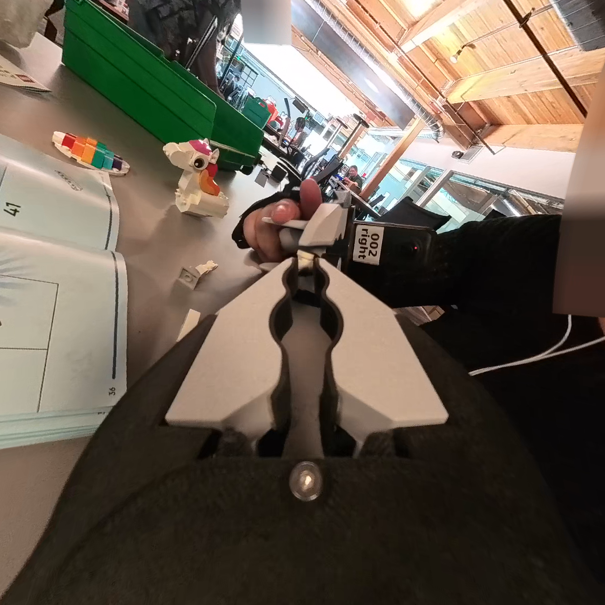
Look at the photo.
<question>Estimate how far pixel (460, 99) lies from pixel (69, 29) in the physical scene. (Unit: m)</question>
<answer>5.776 meters</answer>
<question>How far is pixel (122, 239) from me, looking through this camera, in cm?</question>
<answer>22.6 centimeters</answer>
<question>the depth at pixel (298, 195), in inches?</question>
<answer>8.6 inches</answer>
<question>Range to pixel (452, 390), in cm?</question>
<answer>7.1 centimeters</answer>
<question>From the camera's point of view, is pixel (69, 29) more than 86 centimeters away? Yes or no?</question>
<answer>no</answer>
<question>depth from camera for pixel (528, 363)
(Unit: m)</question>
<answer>0.240 meters</answer>
